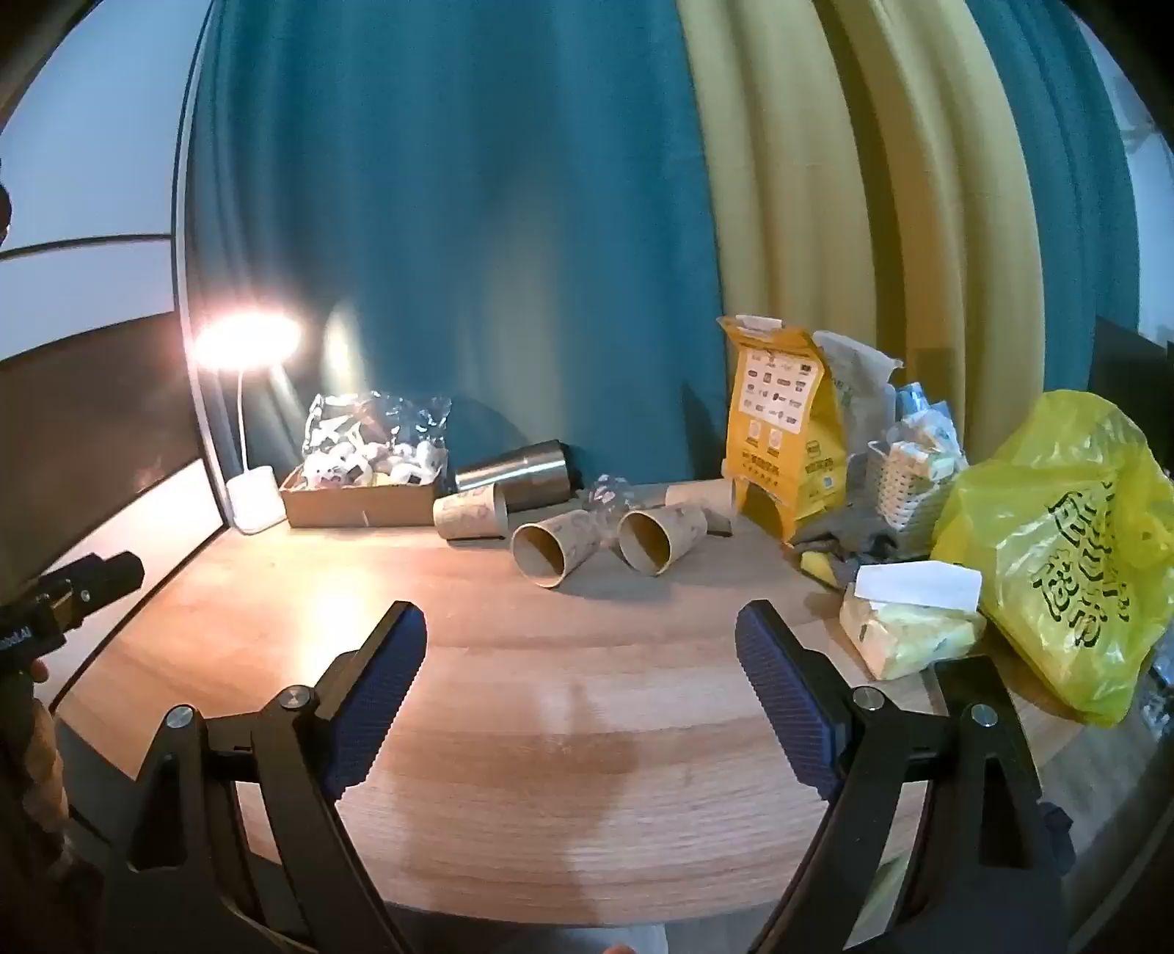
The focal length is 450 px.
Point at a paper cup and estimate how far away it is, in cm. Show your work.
Location: (687, 525)
Edge pixels: (620, 546), (704, 534)
Span in pixels = √((704 - 620)² + (546 - 534)²) = 85 px
Real span ≈ 9.6 cm
Distance = focal length × real span / span in pixels = 450 × 9.6 / 85 = 50.8 cm
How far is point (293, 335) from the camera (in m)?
0.561
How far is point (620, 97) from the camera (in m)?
0.462
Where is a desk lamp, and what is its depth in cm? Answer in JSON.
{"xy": [242, 343], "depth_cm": 48.2}
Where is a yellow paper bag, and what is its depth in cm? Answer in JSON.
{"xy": [784, 435], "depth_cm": 46.9}
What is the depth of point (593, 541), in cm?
49.6
